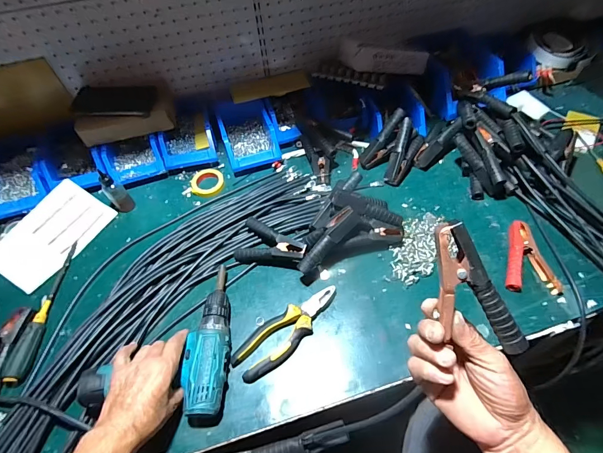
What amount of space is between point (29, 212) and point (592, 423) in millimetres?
1649

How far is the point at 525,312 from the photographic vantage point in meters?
0.556

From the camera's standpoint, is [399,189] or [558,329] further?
[399,189]

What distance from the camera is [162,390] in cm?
45.1

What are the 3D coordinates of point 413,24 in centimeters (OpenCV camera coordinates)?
(28.3, -51.0, 84.9)

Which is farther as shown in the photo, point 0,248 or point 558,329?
point 0,248

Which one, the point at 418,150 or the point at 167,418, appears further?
the point at 418,150

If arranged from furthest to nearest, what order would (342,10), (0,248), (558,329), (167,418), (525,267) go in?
(342,10)
(0,248)
(525,267)
(558,329)
(167,418)

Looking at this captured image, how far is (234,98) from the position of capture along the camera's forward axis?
0.789 meters

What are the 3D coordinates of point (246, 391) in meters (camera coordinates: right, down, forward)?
(-0.083, 0.249, 0.522)

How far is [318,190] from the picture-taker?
72.8 centimetres

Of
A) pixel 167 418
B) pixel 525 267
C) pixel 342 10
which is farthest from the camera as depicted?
pixel 342 10

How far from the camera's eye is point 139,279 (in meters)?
0.635

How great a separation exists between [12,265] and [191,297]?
1.191ft

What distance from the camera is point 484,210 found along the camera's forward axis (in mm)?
681

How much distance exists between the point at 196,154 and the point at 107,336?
0.406m

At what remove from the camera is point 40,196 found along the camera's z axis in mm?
726

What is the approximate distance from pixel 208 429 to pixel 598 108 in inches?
44.03

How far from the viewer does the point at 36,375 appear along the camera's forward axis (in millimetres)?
541

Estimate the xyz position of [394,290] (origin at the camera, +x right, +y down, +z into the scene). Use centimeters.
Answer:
(16.1, 11.1, 59.2)

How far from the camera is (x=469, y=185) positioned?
71.4 cm

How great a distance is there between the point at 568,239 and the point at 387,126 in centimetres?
40.3

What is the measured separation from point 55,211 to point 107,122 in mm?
215
